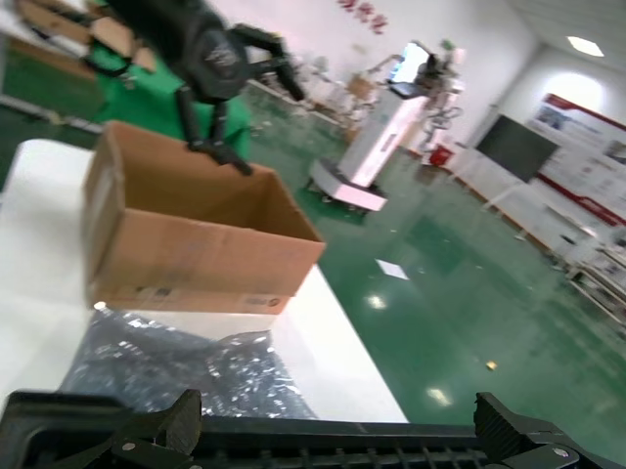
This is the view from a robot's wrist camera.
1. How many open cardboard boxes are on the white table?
There is one open cardboard box on the white table.
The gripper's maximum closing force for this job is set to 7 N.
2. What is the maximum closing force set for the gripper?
The maximum closing force is set to 7 N.
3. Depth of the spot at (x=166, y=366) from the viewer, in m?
0.46 m
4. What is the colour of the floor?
Dark green.
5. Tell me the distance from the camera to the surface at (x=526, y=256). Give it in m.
6.46 m
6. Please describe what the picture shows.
The picture shows a tilted view of a large indoor workspace, with an open cardboard box and a crumpled plastic bag on a white table, a black robotic gripper above the box, and a tall white machine in the background.
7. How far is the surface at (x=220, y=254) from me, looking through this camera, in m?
0.54 m
